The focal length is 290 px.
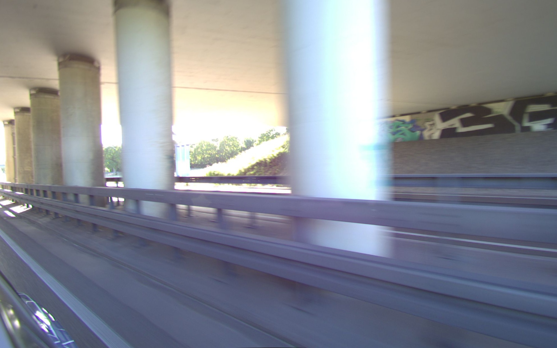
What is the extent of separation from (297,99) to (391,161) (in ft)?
71.3

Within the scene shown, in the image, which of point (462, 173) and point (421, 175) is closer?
point (462, 173)

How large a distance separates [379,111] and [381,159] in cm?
399

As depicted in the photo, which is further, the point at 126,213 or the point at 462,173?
the point at 126,213

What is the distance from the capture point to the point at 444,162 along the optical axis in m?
20.4

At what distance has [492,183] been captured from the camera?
390 cm

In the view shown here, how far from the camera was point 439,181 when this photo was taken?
19.1 m

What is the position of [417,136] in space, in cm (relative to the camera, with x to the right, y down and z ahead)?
(1232, -306, 2486)

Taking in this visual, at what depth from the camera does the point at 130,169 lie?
21.8 ft

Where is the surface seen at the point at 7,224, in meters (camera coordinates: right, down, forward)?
(-8.59, 1.61, 9.31)

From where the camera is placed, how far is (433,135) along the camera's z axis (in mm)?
24054

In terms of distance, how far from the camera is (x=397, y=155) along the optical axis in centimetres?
2336

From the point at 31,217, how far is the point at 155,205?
24.7 feet

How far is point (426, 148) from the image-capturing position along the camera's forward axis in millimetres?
22548

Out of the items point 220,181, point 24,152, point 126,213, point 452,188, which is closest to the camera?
point 452,188

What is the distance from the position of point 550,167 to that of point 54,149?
1729cm

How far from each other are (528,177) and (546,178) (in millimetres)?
182

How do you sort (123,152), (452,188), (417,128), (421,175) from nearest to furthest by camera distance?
(452,188) → (123,152) → (421,175) → (417,128)

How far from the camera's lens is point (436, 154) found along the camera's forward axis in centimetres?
2145

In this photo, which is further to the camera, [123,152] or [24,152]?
[24,152]

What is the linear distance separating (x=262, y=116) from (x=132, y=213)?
16.1 m

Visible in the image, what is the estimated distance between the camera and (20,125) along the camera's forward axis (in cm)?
1703

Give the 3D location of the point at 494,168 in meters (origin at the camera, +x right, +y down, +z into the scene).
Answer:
(2.89, -0.05, 3.79)
